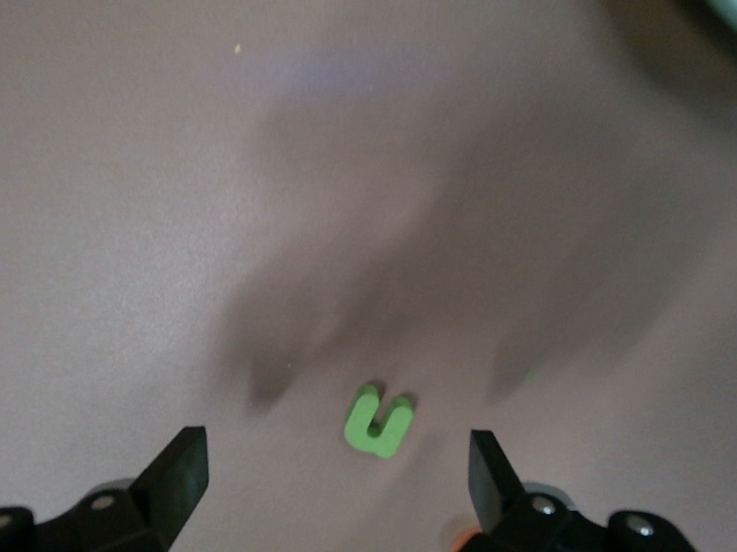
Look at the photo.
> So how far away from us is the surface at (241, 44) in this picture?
Approx. 14.8 centimeters
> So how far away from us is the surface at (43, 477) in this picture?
Approx. 18.1 centimeters
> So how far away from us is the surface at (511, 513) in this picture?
Approx. 10.2 centimeters
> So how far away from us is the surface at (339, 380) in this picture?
Approx. 17.7 centimeters
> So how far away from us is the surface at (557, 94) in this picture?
Approx. 15.6 centimeters
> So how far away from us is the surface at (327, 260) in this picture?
Approx. 16.6 centimeters
